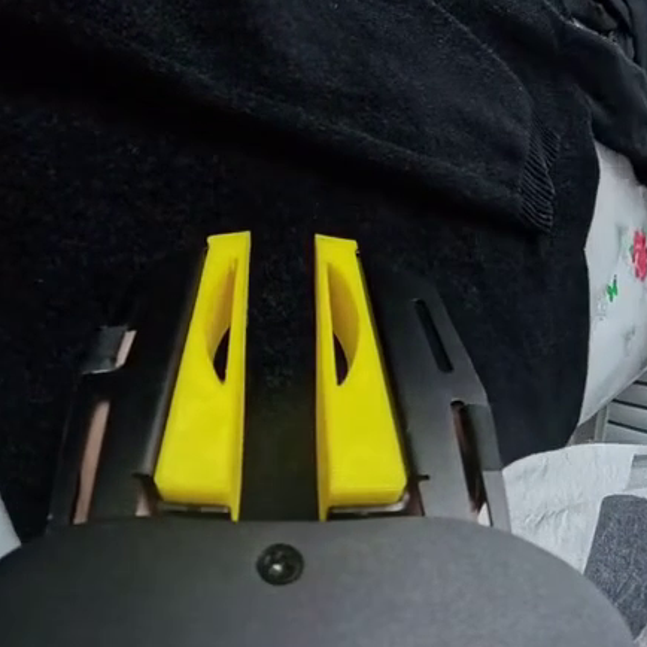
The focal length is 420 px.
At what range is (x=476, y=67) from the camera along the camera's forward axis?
0.899 ft

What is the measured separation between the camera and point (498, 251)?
326 mm

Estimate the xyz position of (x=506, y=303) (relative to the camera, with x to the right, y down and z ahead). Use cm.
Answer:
(15.4, -1.3, 33.7)

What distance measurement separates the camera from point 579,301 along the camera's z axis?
0.394m

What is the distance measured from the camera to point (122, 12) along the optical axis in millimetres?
157

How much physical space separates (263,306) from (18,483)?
6.85 inches

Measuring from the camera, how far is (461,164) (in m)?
0.281

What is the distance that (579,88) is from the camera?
36.6cm

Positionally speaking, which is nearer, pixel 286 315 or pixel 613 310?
pixel 286 315

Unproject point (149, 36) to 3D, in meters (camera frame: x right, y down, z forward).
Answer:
(-0.089, -0.143, 0.167)

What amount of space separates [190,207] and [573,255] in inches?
14.36

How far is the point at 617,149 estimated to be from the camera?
0.473m

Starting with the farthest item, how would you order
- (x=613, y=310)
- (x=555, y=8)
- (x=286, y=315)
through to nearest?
(x=613, y=310) > (x=555, y=8) > (x=286, y=315)

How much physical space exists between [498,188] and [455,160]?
5.2 cm

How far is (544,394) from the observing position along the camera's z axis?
380 millimetres

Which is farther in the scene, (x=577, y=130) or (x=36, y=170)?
(x=577, y=130)

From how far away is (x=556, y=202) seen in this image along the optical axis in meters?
0.349

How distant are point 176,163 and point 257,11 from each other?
0.336 feet

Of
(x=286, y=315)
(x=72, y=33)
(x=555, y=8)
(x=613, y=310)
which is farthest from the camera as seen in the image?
(x=613, y=310)

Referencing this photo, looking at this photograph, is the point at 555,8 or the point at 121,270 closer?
the point at 121,270

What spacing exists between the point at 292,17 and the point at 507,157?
0.204 meters

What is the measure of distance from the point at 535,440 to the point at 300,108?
0.369 m

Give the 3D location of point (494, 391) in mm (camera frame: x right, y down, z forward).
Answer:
(141, 60, 336)
